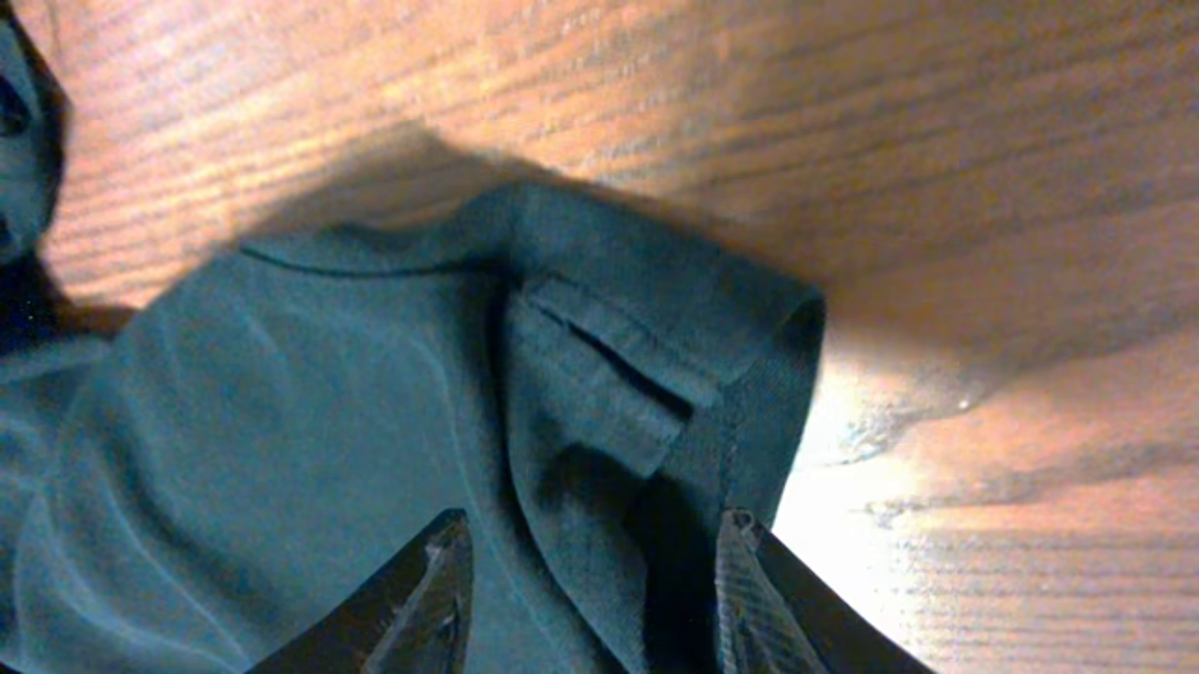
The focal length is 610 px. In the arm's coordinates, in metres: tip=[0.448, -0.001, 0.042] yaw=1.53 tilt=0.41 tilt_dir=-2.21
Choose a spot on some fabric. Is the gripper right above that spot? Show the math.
Fabric: at (527, 364)
Spot straight below the gripper: (664, 451)
Offset right in the picture ~ -0.033 m
Offset up in the picture ~ 0.018 m
Picture right, in the arm's axes = (cos(yaw), sin(yaw)) = (cos(1.53), sin(1.53)) = (0.041, 0.999)
Picture up, in the arm's axes = (-sin(yaw), cos(yaw)) = (-0.999, 0.041)
Move = offset right * picture right + offset up * picture up = -0.033 * (0.041, 0.999) + 0.018 * (-0.999, 0.041) = (-0.019, -0.032) m
Target = tip + move = (0.448, -0.001) + (-0.019, -0.032) = (0.429, -0.033) m
Length of the move = sqrt((-0.019)**2 + (-0.032)**2) = 0.037 m
Lined up (within 0.02 m)? 0.037 >= 0.02, so no
